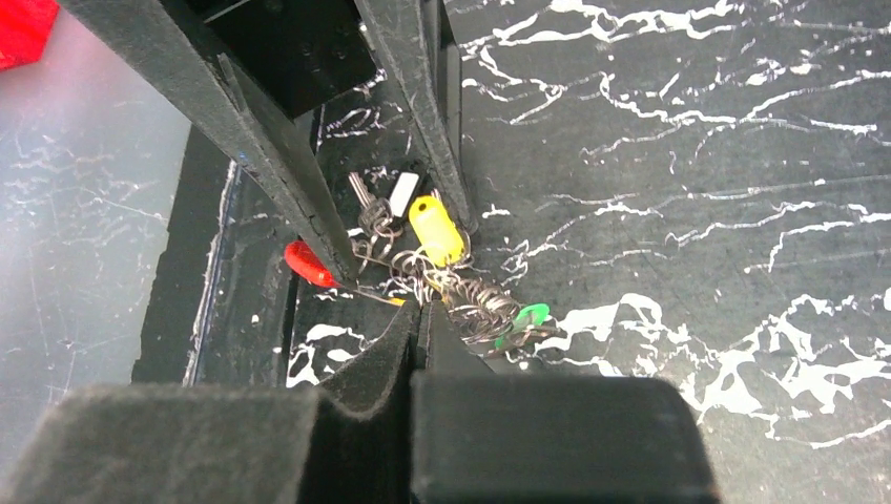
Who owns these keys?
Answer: The photo doesn't show who owns them, so I can't tell.
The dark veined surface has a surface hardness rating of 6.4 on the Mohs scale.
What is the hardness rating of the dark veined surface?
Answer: 6.4 on the Mohs scale
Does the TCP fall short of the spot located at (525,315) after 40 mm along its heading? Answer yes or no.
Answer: yes
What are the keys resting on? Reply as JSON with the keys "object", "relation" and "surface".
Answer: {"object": "bunch of keys", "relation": "on", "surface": "black surface with white marble-like veins"}
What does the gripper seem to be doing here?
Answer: It seems to be reaching down to pick up a bunch of keys.
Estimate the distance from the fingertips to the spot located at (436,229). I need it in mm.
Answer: 130 mm
